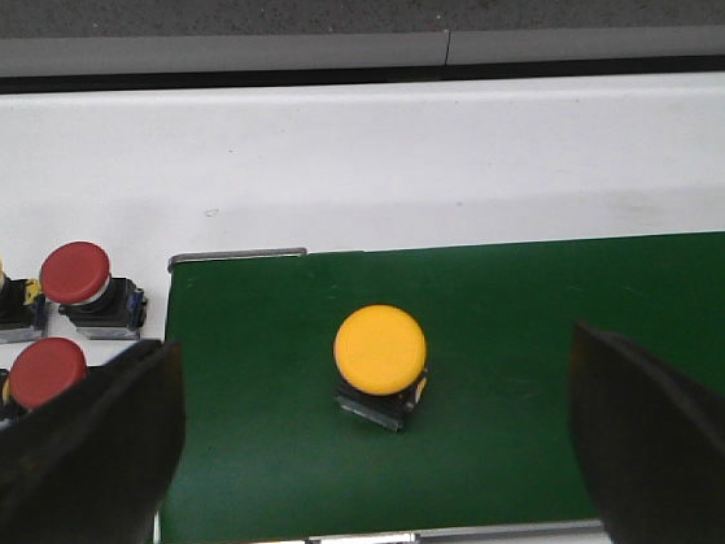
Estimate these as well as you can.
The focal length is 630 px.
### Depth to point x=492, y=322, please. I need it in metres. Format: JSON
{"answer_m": 0.35}

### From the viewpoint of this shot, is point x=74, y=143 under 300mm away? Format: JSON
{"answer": false}

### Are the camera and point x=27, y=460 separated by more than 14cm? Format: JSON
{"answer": false}

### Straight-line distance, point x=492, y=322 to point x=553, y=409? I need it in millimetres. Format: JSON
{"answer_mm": 53}

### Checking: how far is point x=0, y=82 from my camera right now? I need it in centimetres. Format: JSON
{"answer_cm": 51}

